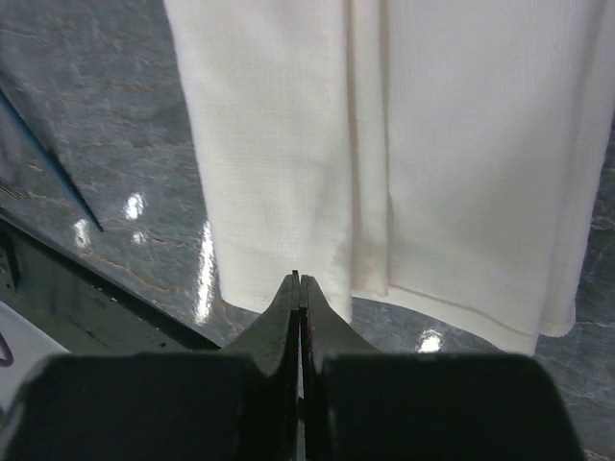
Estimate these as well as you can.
1. Can you tell if the spoon at (47, 157) is closer to the camera than the napkin at (384, 145)? Reply YES or NO.
NO
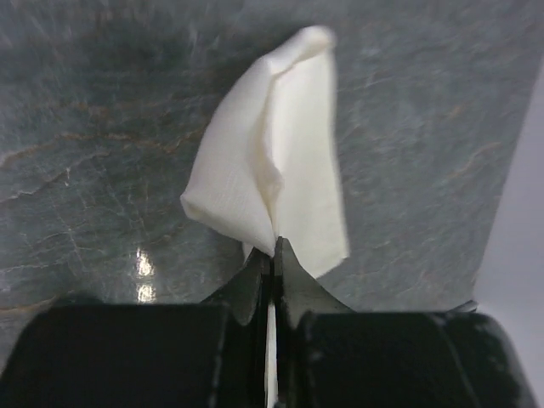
2. Can you tell if pixel (89, 232) is closer to the camera than pixel (74, 34)? Reply YES or NO.
NO
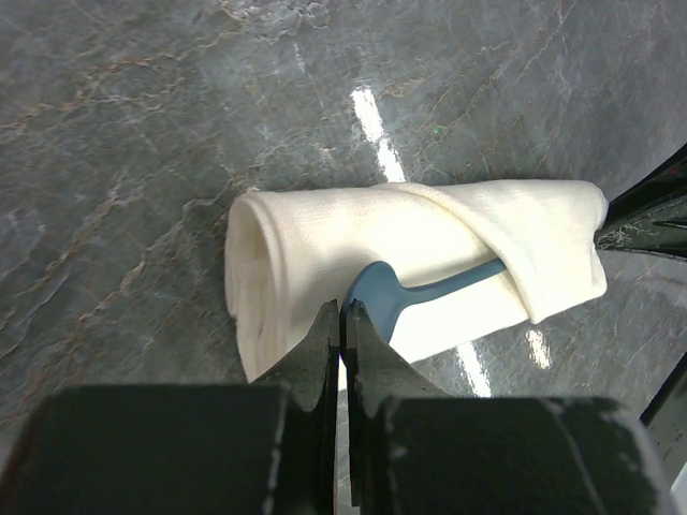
3. Can you tell if the narrow folded cream case at (429, 236) is closer to the camera than the blue spoon at (376, 295)? Reply YES or NO.
NO
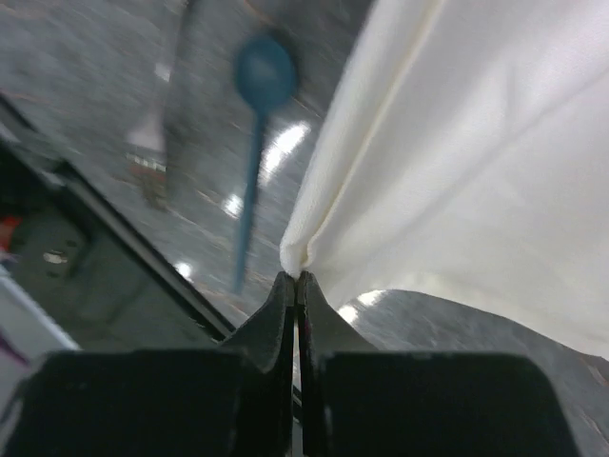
4. Can you tell if the spoon at (255, 104) is closer to the camera than pixel (24, 269)? Reply YES or NO.
YES
